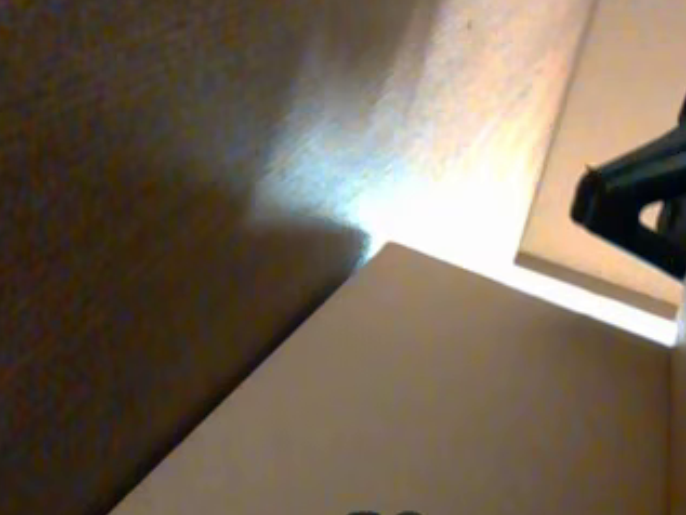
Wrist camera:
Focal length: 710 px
Roughly how much farther back than the spot at (444, 304) is the spot at (609, 280)?
Roughly 29.5 inches
What's the depth to the spot at (68, 288)?
Roughly 3.9 inches
Distance of the spot at (336, 373) relative to the spot at (609, 280)?
Roughly 34.2 inches
Does the spot at (626, 401) or the spot at (78, 286) sit farther from the camera?
The spot at (626, 401)
